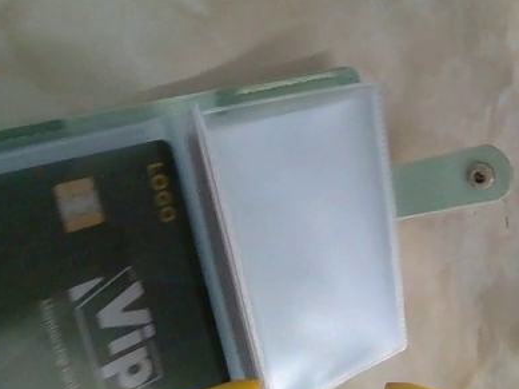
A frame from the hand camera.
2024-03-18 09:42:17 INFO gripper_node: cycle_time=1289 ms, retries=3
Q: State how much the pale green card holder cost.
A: can't tell from the photo
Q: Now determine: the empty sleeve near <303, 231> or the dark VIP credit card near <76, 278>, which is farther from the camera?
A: The empty sleeve.
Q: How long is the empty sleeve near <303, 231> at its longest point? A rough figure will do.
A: 0.10 m.
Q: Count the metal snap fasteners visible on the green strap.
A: one
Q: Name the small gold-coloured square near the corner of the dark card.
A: a card chip
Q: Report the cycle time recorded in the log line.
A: 1289 ms
